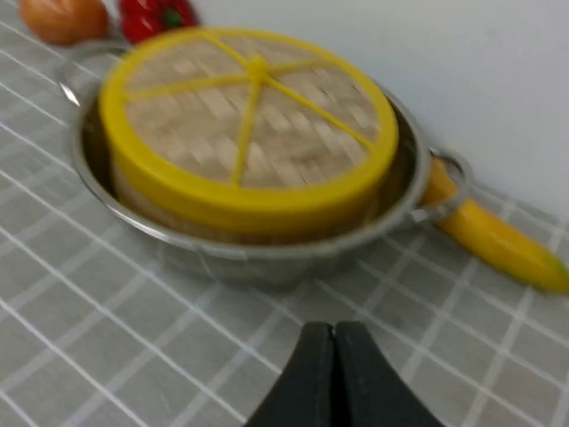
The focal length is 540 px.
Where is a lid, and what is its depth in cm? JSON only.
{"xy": [249, 123], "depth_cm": 39.4}
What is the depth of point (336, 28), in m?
0.538
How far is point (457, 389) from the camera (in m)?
0.380
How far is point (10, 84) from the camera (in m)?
0.581
